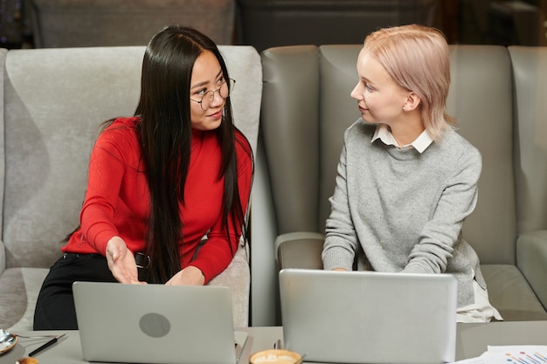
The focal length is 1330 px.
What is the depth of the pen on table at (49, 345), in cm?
260.8
